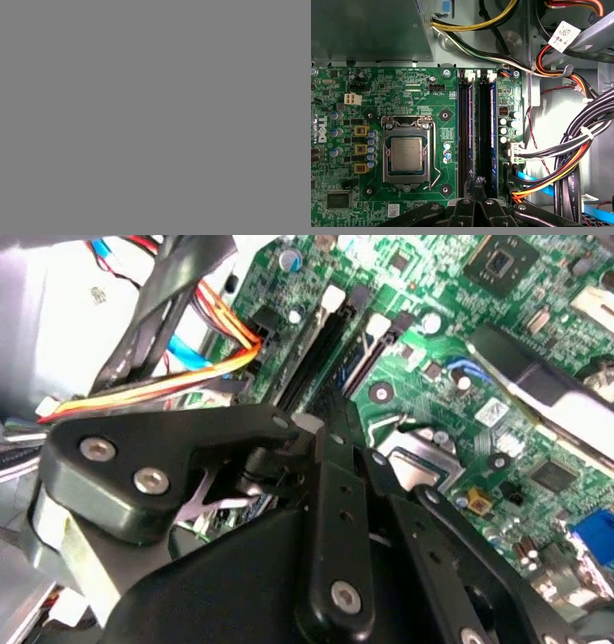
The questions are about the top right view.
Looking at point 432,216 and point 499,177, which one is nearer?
point 432,216

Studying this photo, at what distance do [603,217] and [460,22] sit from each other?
0.749ft

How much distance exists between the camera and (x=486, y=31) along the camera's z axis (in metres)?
0.208

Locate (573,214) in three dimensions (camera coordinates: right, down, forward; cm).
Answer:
(8.2, 7.2, 13.6)

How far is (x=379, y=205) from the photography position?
0.605 feet

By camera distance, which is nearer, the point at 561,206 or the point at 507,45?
the point at 561,206

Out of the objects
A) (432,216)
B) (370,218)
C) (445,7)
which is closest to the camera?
(432,216)

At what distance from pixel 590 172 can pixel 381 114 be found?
0.241 m

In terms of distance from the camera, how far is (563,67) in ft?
0.619

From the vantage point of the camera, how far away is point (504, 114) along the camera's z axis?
0.188 meters

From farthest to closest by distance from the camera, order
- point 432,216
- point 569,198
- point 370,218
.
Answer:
point 370,218 → point 569,198 → point 432,216

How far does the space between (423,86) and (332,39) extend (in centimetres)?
8.4

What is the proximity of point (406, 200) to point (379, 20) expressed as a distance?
0.527ft

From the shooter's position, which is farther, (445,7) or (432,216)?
(445,7)

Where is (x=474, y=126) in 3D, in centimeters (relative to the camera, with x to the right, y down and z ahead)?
(1.2, 1.0, 18.5)

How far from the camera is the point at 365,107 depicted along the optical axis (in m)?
0.188

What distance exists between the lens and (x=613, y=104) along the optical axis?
5.38 inches

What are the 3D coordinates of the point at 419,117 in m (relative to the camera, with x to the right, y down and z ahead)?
(-0.043, 0.001, 0.188)

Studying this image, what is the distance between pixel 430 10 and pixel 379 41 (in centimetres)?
5.2

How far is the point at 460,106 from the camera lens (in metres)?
0.190

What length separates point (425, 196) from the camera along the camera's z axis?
0.614 ft

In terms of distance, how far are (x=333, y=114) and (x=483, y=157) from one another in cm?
15.2

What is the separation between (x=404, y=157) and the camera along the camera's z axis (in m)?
0.182
